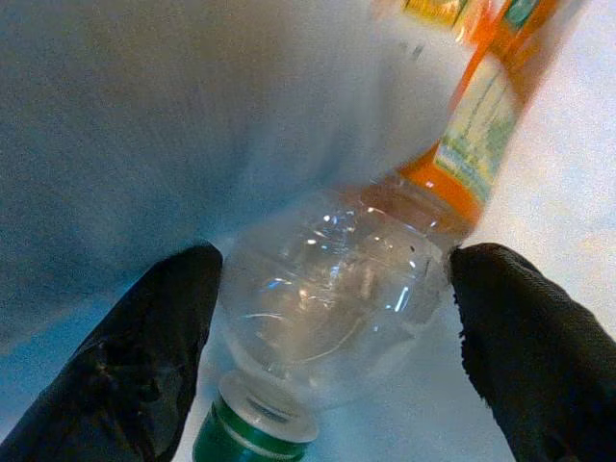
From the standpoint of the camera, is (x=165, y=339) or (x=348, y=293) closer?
(x=165, y=339)

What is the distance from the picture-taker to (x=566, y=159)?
13.3cm

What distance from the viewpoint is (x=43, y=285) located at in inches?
2.78

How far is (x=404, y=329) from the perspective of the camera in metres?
0.101

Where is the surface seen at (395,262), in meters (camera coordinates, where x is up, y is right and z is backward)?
(-0.009, 0.022, -0.098)

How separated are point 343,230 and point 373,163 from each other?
18mm

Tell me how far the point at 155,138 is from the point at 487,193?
85 millimetres

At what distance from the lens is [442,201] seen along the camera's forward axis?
0.320 feet

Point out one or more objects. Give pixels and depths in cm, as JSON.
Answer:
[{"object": "bottle", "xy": [346, 289], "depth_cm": 9.8}]

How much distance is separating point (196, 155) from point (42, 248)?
0.099 feet

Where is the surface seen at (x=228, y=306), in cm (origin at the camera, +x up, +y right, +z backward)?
(-2.0, -2.0, -9.8)

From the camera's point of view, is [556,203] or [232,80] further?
[556,203]

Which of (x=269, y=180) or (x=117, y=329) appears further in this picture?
(x=269, y=180)

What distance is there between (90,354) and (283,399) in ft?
0.190

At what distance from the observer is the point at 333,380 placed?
102 mm

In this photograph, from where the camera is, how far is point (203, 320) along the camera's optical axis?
0.080 metres

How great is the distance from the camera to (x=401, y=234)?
0.097 meters

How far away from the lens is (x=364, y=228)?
9.7 centimetres
